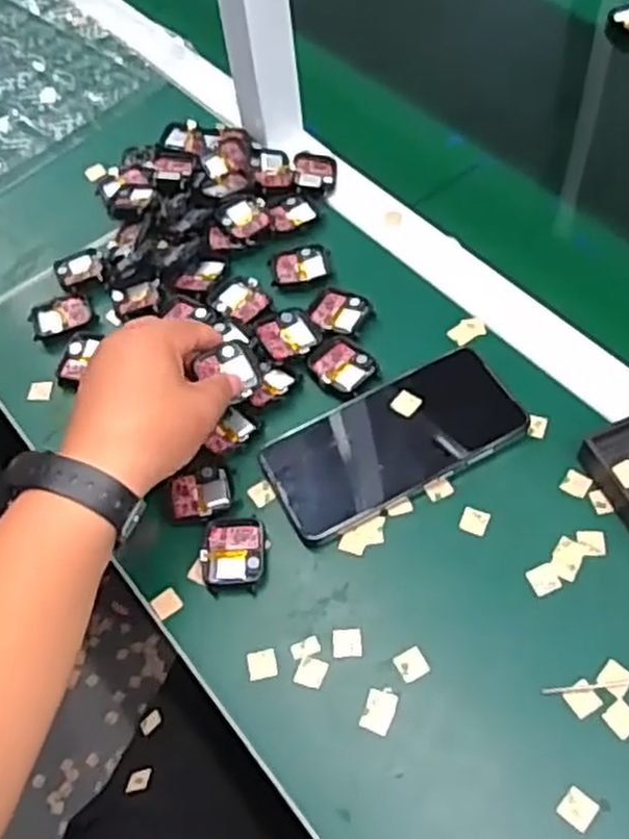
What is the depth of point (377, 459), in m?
0.51
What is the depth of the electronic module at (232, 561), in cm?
48.1
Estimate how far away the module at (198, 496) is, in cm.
50.2
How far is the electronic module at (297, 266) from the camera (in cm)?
60.3
